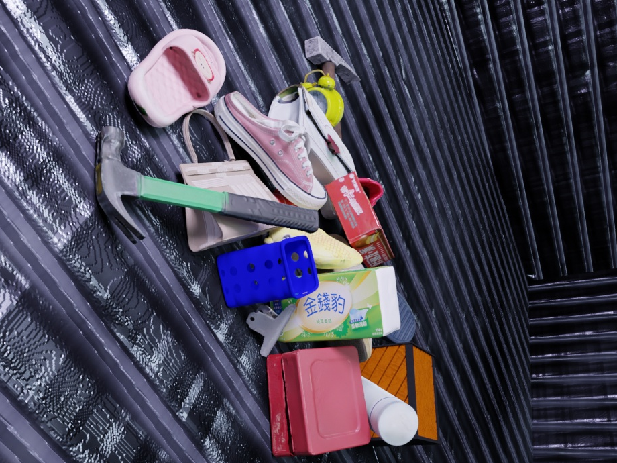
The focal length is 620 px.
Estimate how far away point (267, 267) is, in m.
0.843
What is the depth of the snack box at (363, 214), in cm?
111.4
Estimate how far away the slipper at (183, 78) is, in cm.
83.9
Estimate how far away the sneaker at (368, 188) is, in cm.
129.1
